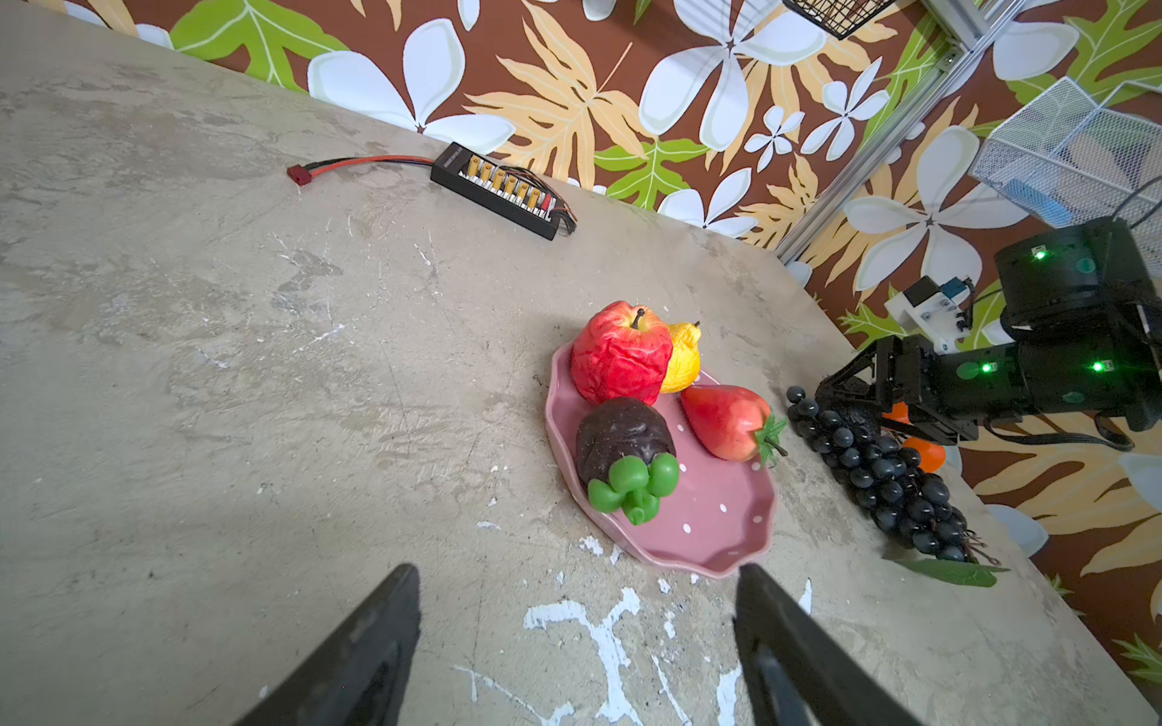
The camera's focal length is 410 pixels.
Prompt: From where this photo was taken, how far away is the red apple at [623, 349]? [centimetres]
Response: Maybe 26.5cm.

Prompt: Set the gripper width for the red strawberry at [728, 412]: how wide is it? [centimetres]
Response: 7.2cm wide.

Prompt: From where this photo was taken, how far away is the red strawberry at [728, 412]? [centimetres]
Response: Somewhere near 30.7cm.

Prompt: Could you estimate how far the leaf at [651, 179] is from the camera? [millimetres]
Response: The leaf at [651, 179] sits about 657mm away.

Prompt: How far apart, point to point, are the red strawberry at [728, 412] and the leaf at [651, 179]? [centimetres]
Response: Looks like 46.6cm.

